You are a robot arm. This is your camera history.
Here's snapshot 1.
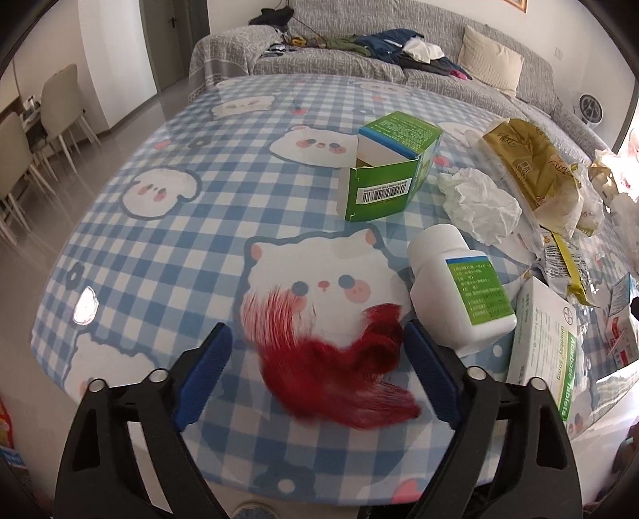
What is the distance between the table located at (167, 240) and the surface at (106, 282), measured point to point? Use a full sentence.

In the real scene, the table located at (167, 240) and the surface at (106, 282) are separated by 0.066 metres, point to point.

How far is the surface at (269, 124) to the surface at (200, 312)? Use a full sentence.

Measured point to point, the surface at (269, 124) and the surface at (200, 312) are 0.232 metres apart.

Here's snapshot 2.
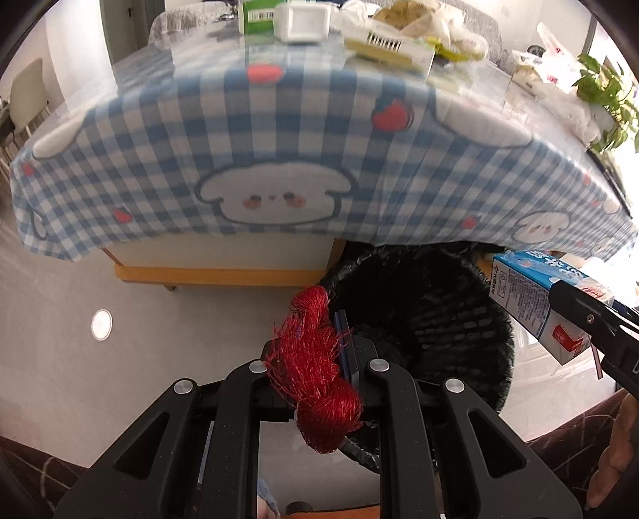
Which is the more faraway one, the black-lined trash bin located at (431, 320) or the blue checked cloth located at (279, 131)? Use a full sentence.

Between the black-lined trash bin located at (431, 320) and the blue checked cloth located at (279, 131), the object deeper in the scene is the black-lined trash bin.

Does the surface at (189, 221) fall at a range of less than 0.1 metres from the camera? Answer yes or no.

no

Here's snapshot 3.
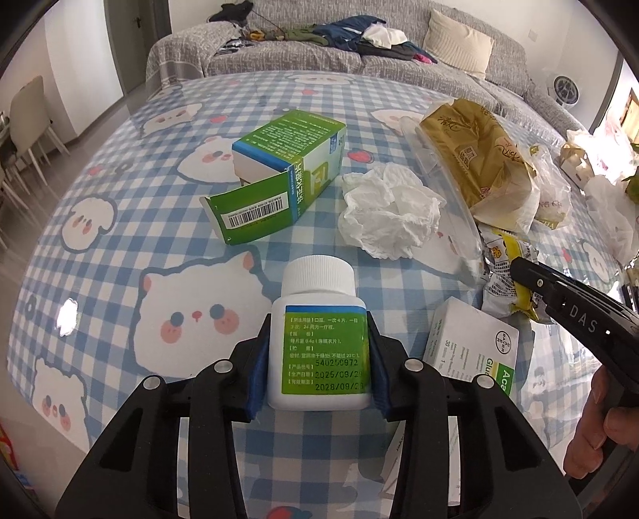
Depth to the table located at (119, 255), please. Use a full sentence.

In this image, the depth of the table located at (119, 255) is roughly 0.151 metres.

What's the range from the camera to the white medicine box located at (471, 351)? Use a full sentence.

The white medicine box located at (471, 351) lies at roughly 0.108 metres from the camera.

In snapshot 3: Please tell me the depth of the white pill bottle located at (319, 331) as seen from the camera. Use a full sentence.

The distance from the camera to the white pill bottle located at (319, 331) is 0.090 metres.

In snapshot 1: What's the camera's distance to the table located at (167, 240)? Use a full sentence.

Measured from the camera, the table located at (167, 240) is 0.162 metres away.

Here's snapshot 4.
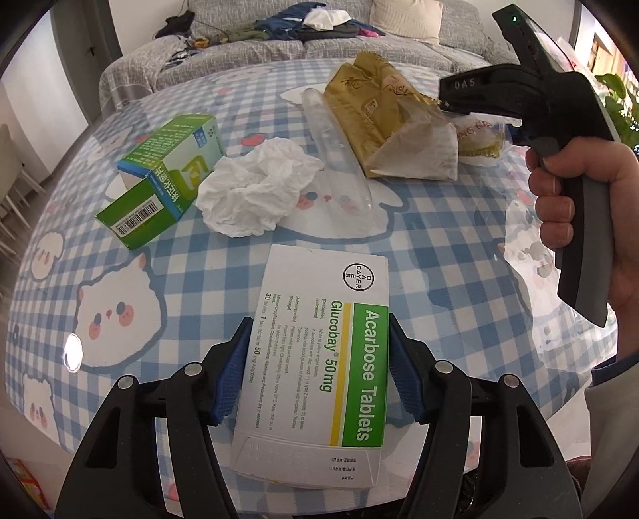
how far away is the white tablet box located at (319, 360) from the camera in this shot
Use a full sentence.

From the look of it, the white tablet box located at (319, 360) is 0.095 metres from the camera.

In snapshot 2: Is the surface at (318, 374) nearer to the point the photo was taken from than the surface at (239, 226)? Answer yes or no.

yes

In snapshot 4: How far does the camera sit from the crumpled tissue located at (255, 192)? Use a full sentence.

The distance between the lens and the crumpled tissue located at (255, 192) is 0.128 metres.

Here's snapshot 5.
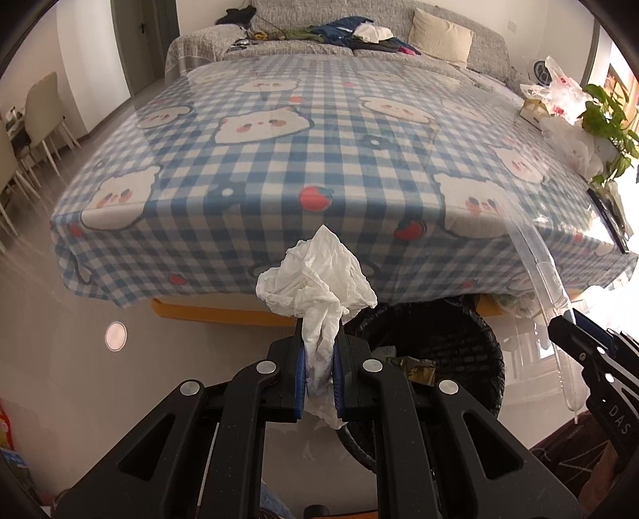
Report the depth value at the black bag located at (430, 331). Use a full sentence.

In this image, the depth of the black bag located at (430, 331) is roughly 0.395 metres.

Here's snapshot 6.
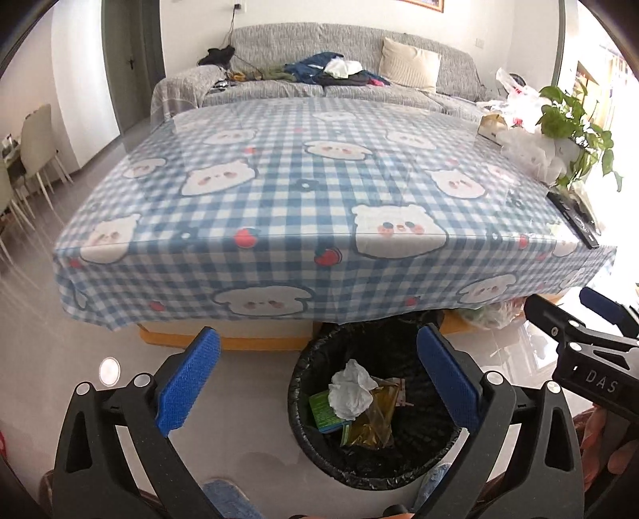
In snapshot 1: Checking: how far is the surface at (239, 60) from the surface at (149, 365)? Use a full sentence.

A straight line from the surface at (239, 60) to the surface at (149, 365) would be 1.096 metres long.

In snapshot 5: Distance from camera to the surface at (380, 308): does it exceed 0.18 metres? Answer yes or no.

yes

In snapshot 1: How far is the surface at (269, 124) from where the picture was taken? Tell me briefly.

The surface at (269, 124) sits 0.259 metres from the camera.

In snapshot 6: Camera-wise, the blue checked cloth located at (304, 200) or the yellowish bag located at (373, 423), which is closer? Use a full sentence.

The blue checked cloth located at (304, 200) and the yellowish bag located at (373, 423) differ in depth, and the closer of them is the blue checked cloth.

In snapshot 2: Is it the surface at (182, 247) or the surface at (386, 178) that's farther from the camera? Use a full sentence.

Of the two, the surface at (182, 247) and the surface at (386, 178), the farther is the surface at (182, 247).

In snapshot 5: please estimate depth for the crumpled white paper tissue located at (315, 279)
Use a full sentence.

The z-distance from the camera to the crumpled white paper tissue located at (315, 279) is 0.117 metres.

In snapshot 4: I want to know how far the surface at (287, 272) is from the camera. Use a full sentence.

The range from the camera to the surface at (287, 272) is 0.117 metres.

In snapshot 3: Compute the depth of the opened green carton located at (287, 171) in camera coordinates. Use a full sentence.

The camera is separated from the opened green carton located at (287, 171) by 0.132 metres.

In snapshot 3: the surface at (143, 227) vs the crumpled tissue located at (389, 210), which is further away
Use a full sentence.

Between the surface at (143, 227) and the crumpled tissue located at (389, 210), the object deeper in the scene is the surface at (143, 227).

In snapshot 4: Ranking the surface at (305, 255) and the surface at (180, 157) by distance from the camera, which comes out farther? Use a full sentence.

Between the surface at (305, 255) and the surface at (180, 157), the object deeper in the scene is the surface at (180, 157).

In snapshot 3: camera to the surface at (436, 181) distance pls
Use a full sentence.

Seen from the camera, the surface at (436, 181) lies at a depth of 0.211 metres.

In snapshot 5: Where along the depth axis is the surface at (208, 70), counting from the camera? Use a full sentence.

The estimated depth of the surface at (208, 70) from the camera is 0.423 metres.

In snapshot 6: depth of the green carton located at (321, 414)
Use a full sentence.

The range from the camera to the green carton located at (321, 414) is 0.387 metres.

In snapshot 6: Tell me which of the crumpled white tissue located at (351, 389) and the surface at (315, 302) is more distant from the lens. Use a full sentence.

Of the crumpled white tissue located at (351, 389) and the surface at (315, 302), the more remote from the camera is the crumpled white tissue located at (351, 389).

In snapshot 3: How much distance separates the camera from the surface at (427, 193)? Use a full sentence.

Relative to the camera, the surface at (427, 193) sits at a depth of 0.166 metres.

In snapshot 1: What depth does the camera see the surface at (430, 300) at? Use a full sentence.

The estimated depth of the surface at (430, 300) from the camera is 0.111 metres.

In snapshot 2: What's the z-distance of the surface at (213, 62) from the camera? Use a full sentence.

Measured from the camera, the surface at (213, 62) is 0.115 metres away.

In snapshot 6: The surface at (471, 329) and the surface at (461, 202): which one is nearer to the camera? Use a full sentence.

Out of the surface at (471, 329) and the surface at (461, 202), closest to the camera is the surface at (461, 202).

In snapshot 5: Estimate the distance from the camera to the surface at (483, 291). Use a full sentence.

The camera's distance to the surface at (483, 291) comes out to 0.300 metres.

